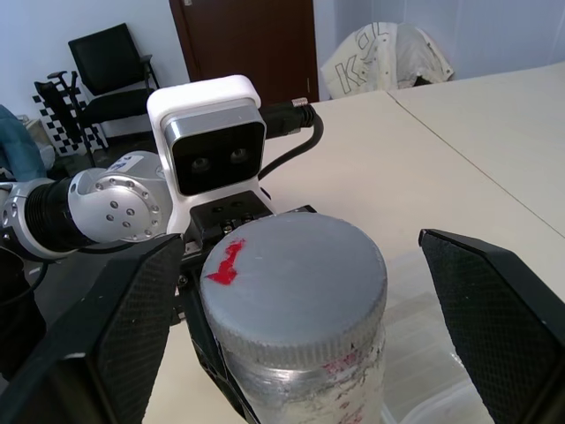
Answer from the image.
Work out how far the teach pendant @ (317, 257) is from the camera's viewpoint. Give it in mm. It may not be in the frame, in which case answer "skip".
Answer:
skip
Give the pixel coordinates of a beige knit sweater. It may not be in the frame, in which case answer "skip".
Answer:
skip
